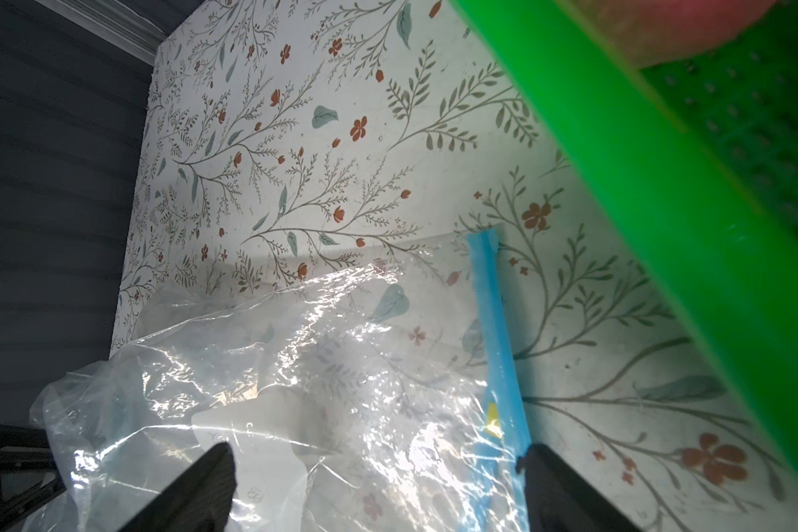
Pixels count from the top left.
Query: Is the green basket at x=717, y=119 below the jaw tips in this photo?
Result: no
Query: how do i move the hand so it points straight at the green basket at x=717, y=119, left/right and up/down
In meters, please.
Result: right by 0.123 metres, up by 0.084 metres
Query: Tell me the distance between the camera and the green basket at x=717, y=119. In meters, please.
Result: 0.117 metres
